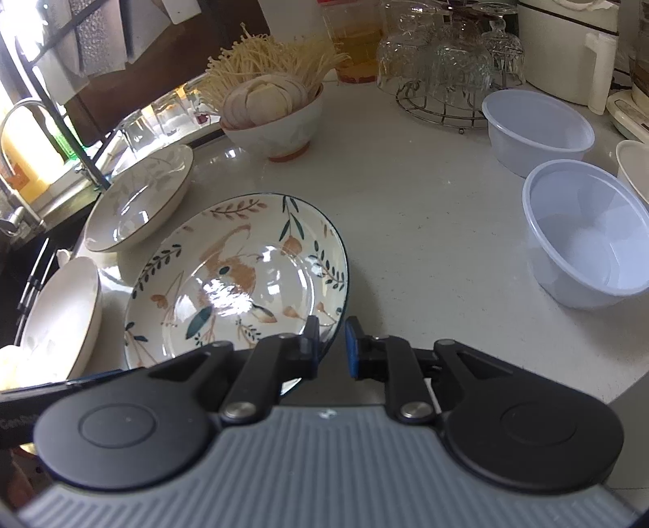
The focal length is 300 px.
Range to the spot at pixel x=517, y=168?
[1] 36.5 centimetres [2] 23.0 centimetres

[2] 23.0 centimetres

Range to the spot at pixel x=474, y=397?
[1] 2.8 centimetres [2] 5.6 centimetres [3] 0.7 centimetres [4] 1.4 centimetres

[2] 5.6 centimetres

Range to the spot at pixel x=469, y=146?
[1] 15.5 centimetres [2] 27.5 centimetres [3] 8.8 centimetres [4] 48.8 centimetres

[2] 27.5 centimetres

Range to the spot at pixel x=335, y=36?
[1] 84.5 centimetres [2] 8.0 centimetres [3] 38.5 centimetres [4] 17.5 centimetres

[3] 38.5 centimetres

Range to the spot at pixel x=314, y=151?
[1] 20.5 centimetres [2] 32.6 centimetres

[2] 32.6 centimetres

